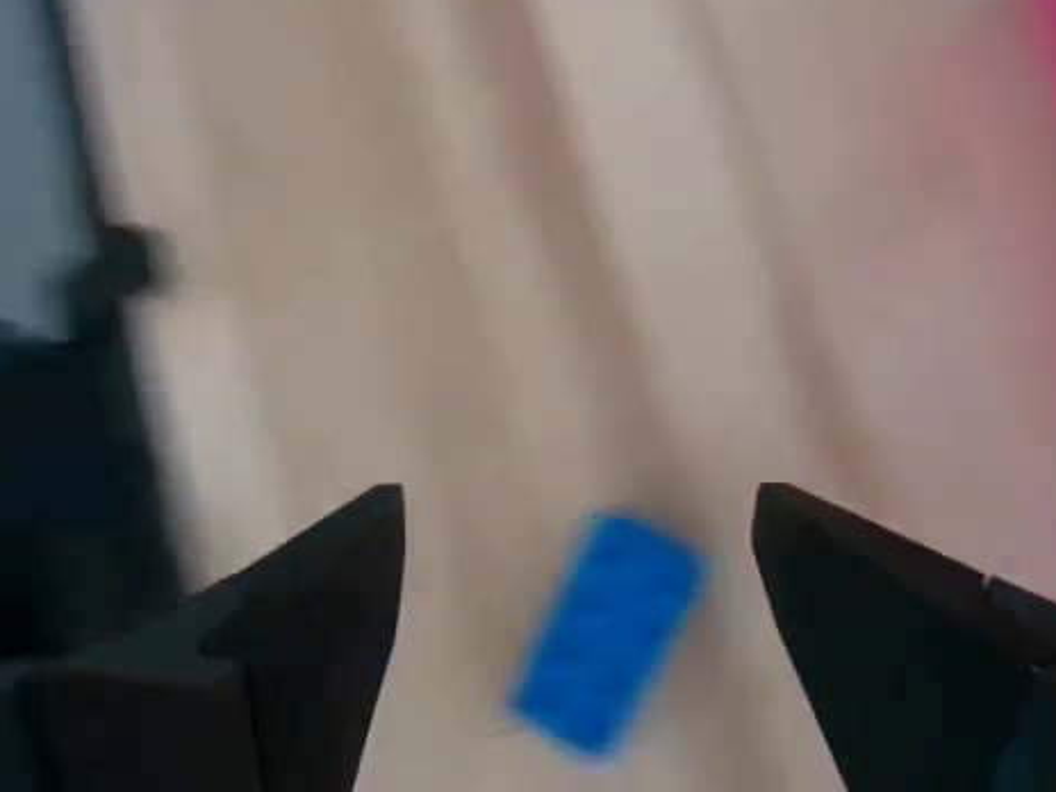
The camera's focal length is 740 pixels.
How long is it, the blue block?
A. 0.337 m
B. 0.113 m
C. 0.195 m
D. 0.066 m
D
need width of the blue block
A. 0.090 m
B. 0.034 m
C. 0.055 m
B
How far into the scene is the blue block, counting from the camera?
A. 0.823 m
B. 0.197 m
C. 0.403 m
B
